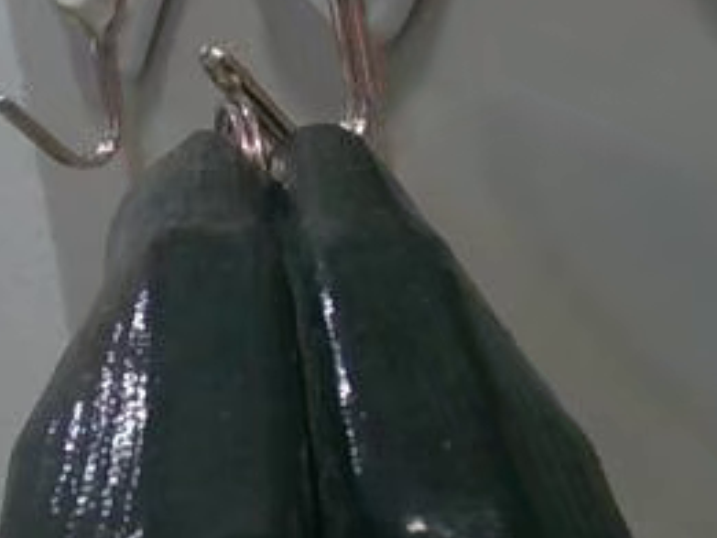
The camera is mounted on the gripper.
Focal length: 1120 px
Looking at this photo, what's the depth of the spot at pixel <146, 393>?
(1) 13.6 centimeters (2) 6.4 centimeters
(2)

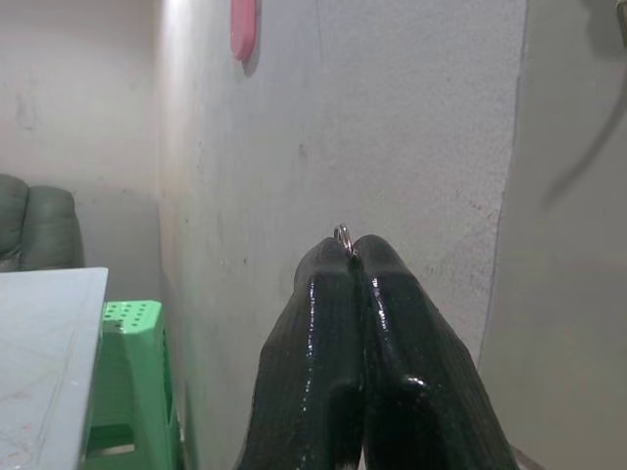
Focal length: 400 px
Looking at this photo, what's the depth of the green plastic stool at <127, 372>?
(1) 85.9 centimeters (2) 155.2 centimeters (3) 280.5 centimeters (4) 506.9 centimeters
(1)

